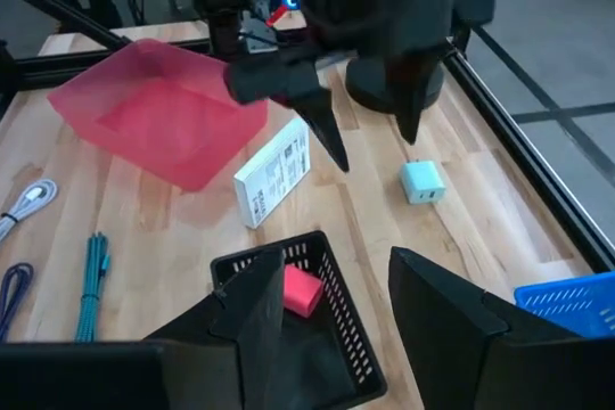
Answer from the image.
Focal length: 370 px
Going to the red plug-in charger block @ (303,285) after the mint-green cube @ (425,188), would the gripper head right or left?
left
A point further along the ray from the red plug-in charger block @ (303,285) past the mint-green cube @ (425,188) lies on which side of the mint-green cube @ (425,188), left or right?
right
